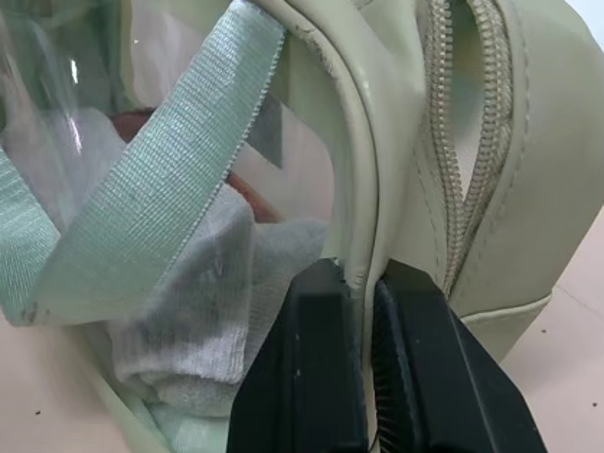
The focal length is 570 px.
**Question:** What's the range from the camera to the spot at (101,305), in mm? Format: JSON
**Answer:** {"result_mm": 124}

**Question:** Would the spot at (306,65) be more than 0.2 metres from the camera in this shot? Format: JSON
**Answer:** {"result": false}

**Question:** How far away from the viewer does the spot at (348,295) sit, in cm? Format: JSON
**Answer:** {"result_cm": 8.4}

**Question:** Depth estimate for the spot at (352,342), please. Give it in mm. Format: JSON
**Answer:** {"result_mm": 73}

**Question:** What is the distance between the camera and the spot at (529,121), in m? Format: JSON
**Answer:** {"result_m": 0.107}

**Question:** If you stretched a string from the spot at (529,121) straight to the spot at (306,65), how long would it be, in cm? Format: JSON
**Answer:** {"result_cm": 4.4}

